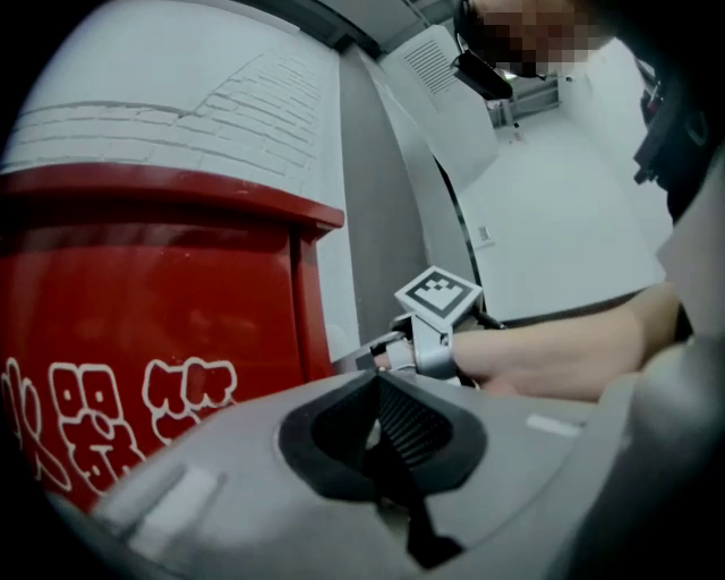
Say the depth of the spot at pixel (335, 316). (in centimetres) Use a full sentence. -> From where the picture was taken, the spot at pixel (335, 316) is about 36.6 centimetres away.
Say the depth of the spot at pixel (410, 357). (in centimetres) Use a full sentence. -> From where the picture was taken, the spot at pixel (410, 357) is about 12.9 centimetres away.
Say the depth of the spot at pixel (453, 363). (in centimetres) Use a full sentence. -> From where the picture was taken, the spot at pixel (453, 363) is about 11.7 centimetres away.
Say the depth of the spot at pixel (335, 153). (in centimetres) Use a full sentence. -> From where the picture was taken, the spot at pixel (335, 153) is about 50.1 centimetres away.
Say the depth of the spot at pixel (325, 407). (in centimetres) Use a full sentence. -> From where the picture was taken, the spot at pixel (325, 407) is about 6.5 centimetres away.
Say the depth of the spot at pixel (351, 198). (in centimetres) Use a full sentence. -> From where the picture was taken, the spot at pixel (351, 198) is about 44.2 centimetres away.
